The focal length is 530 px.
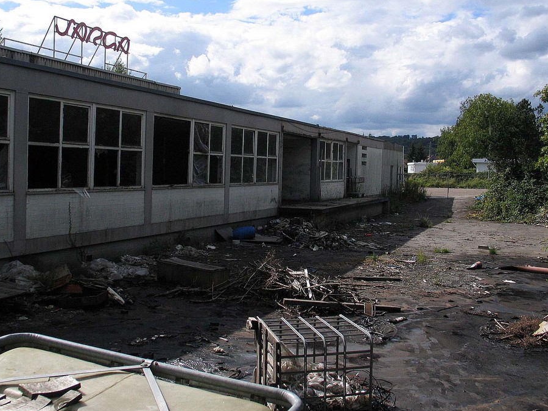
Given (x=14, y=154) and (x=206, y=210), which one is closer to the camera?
(x=14, y=154)

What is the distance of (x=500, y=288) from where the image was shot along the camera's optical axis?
10048mm

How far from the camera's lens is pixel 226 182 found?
14.9 metres

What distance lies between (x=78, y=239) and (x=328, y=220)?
9.88 metres

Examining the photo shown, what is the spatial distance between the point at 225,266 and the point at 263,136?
266 inches

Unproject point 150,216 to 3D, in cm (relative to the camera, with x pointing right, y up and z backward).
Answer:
(-285, -25, -1209)

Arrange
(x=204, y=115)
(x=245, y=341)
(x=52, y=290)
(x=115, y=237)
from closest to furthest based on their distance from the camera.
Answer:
(x=245, y=341) < (x=52, y=290) < (x=115, y=237) < (x=204, y=115)

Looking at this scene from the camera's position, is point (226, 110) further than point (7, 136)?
Yes

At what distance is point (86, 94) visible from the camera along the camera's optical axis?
10.3m

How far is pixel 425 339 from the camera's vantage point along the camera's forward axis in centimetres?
694

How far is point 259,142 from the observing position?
1674cm

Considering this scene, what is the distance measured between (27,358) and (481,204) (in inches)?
1076

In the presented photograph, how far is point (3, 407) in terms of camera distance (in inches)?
88.2

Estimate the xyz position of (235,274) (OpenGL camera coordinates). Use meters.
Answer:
(-0.72, -1.31, -9.94)

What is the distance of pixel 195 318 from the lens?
299 inches

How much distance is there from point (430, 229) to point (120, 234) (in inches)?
488

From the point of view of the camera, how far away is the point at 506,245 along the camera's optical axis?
52.1 ft

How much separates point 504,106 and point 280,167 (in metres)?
36.1

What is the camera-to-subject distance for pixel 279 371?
4239mm

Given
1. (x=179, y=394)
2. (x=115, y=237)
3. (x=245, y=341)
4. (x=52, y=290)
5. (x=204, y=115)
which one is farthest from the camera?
(x=204, y=115)

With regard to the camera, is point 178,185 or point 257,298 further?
point 178,185

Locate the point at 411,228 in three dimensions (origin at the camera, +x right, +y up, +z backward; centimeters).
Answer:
(515, -86, -1962)

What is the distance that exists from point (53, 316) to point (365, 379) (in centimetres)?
464
